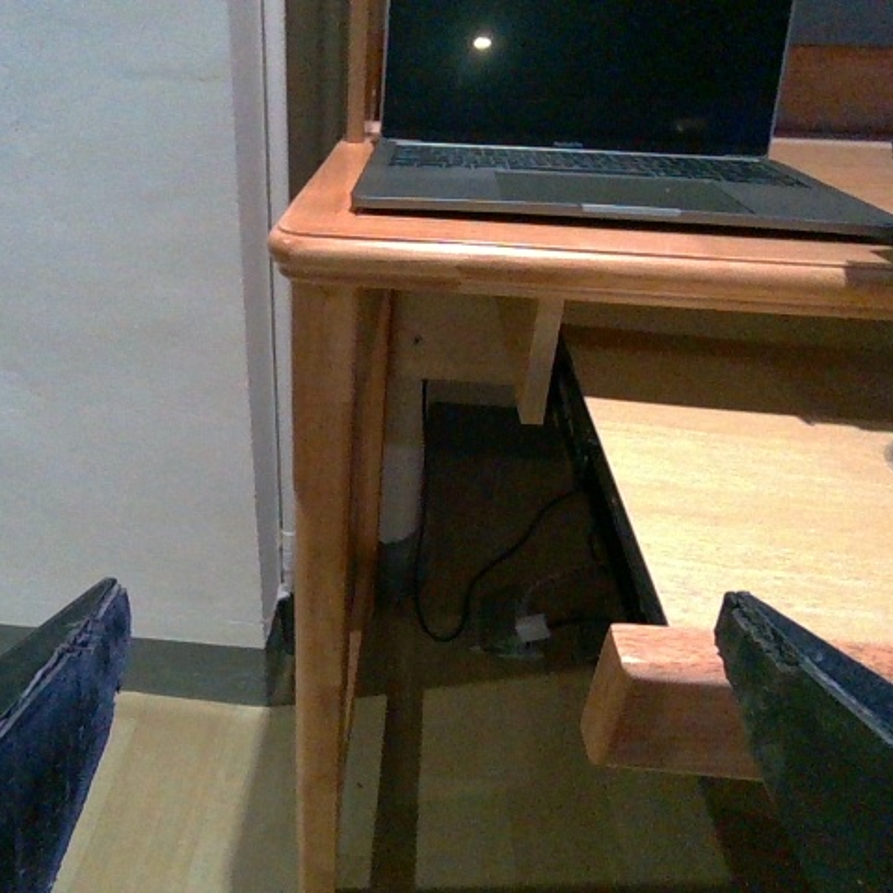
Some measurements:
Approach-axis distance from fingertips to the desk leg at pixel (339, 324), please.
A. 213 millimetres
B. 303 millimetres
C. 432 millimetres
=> B
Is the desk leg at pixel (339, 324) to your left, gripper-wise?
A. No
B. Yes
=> B
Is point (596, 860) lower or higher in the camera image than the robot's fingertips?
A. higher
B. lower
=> B
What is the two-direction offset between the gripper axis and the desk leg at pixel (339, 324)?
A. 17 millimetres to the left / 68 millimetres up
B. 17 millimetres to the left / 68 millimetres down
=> B
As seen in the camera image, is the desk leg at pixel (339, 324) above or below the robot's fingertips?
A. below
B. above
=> B
